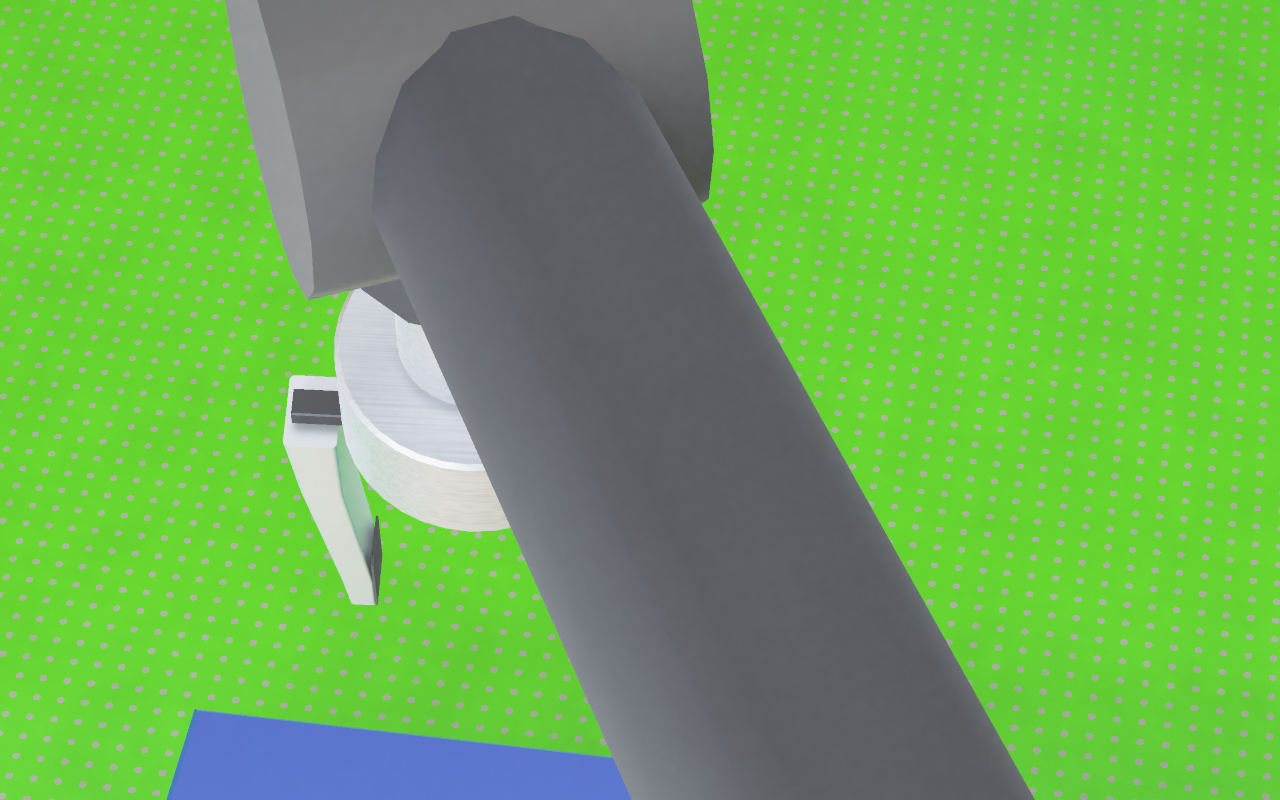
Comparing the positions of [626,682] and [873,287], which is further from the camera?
[873,287]

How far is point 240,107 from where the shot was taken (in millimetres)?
2828

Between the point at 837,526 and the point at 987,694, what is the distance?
5.531ft

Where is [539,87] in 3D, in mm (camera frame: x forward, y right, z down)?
(854, -24, -73)

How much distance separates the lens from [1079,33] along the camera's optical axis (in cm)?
286.4

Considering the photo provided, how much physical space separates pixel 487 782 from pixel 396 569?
47.0cm

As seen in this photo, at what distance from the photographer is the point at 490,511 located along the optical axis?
41.22 inches

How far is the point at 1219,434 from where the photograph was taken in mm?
2567

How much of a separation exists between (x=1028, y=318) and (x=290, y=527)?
1.839 feet

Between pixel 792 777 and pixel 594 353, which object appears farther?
pixel 594 353

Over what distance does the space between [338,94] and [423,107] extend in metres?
0.022

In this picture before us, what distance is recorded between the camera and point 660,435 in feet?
2.497

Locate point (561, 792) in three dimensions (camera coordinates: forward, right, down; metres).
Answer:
(2.041, -0.044, 0.220)

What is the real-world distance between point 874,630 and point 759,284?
196.6 centimetres

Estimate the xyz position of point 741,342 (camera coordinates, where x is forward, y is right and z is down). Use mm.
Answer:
(790, 22, -13)

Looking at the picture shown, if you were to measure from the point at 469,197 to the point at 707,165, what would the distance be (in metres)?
0.090

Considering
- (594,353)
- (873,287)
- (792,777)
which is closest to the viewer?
(792,777)

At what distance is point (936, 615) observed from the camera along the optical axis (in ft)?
8.067

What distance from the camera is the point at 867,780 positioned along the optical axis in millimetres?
685

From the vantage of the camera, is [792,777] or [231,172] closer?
[792,777]

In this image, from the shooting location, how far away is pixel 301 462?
108.8cm

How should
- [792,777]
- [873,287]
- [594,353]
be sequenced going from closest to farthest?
[792,777] → [594,353] → [873,287]

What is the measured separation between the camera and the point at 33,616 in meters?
2.477
